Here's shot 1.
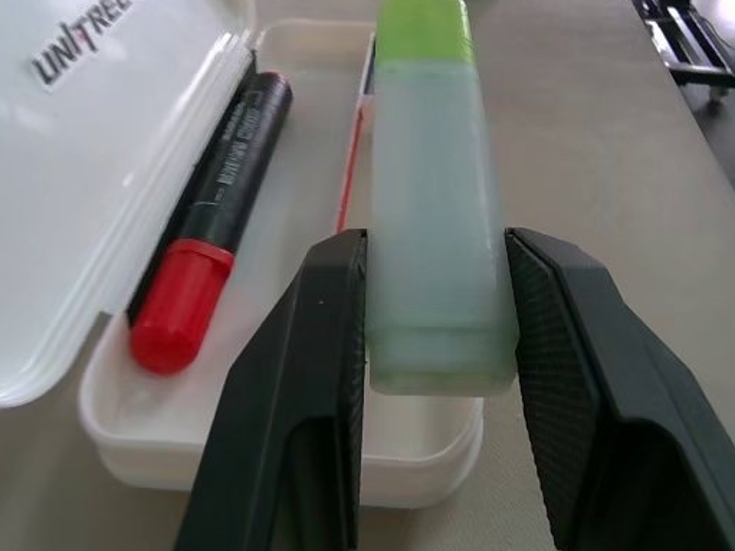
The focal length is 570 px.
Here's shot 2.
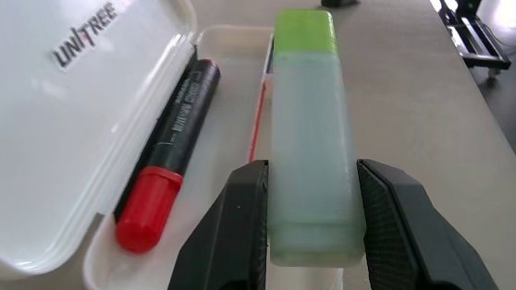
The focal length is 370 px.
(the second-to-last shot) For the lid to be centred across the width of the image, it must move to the right.
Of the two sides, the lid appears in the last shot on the left.
